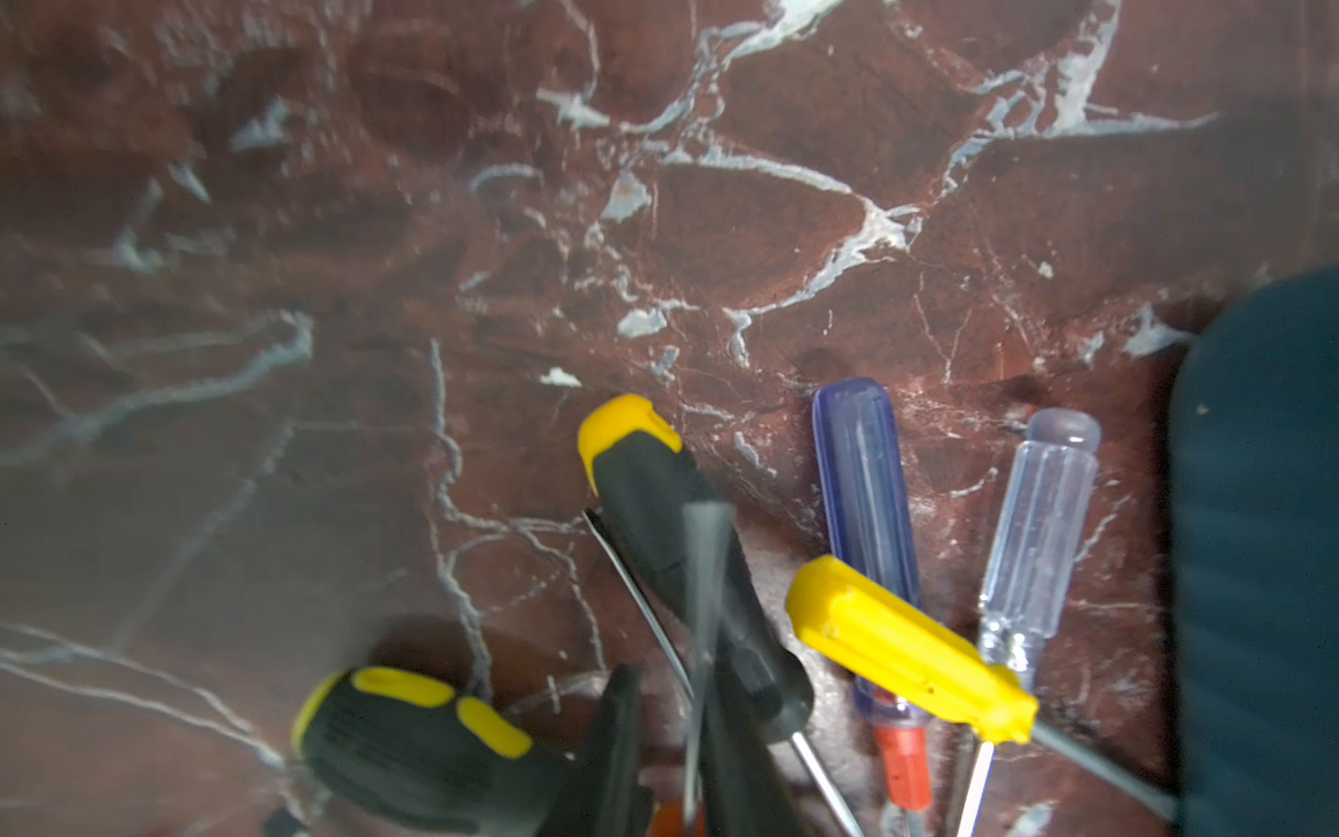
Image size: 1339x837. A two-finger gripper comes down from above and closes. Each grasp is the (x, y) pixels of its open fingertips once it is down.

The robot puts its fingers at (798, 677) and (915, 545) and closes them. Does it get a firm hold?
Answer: Yes

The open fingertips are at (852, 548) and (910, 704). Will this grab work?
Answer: No

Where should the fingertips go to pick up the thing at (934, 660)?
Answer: [[826, 695], [922, 551]]

